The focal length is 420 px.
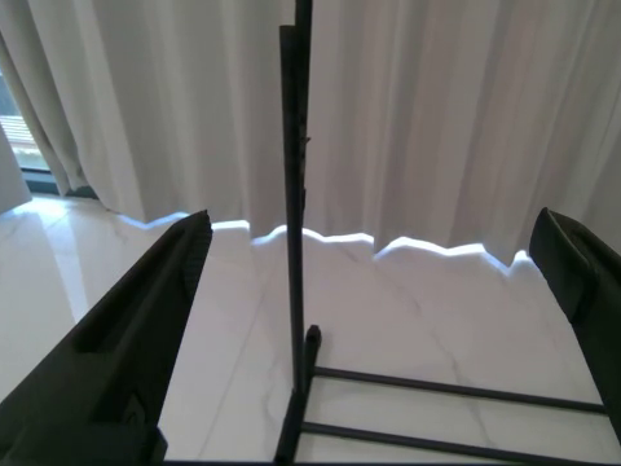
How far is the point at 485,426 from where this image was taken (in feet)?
2.857

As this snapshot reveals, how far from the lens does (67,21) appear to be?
1234 mm

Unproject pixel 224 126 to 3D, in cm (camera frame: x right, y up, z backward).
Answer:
(-25.9, 32.7, -130.6)

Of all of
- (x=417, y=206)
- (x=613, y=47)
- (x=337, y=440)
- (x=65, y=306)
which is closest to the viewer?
(x=337, y=440)

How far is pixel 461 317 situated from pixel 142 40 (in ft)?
3.915

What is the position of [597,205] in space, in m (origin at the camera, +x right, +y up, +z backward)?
(0.865, 0.084, -1.203)

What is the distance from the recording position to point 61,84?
134.4 cm

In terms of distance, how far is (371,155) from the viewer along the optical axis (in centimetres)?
126.2

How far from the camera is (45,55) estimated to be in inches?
51.26

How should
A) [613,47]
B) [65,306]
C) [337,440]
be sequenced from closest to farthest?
[337,440] < [613,47] < [65,306]

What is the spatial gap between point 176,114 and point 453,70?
824 millimetres

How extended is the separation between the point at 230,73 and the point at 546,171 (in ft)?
3.101

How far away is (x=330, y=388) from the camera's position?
95.2 cm

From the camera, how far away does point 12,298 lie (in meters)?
1.199

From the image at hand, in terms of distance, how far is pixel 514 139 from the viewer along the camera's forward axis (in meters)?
1.154

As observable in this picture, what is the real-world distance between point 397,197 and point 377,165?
0.136 meters

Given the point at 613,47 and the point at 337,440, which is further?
the point at 613,47

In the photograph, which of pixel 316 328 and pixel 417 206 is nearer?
pixel 316 328

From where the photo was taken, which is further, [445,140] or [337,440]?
[445,140]

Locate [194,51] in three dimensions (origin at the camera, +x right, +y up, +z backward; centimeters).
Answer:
(-32.1, 51.0, -119.8)

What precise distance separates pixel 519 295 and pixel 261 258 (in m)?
0.803

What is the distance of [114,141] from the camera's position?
4.519ft

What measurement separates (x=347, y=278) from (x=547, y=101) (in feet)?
2.437
